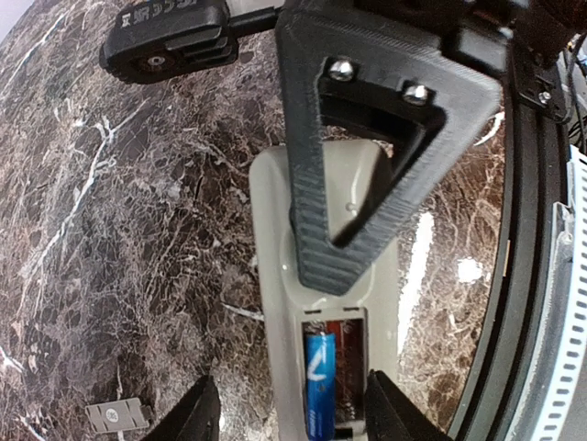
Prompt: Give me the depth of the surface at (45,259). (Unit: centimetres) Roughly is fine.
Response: 21 cm.

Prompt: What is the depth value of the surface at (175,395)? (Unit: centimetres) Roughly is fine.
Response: I'd estimate 19 cm.

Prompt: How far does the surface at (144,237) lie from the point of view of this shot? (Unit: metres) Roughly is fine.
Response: It's 0.22 m away.

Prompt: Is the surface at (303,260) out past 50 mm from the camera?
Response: yes

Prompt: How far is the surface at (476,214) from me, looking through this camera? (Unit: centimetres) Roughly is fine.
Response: Looks like 21 cm.

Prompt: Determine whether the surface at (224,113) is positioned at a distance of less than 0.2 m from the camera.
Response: no

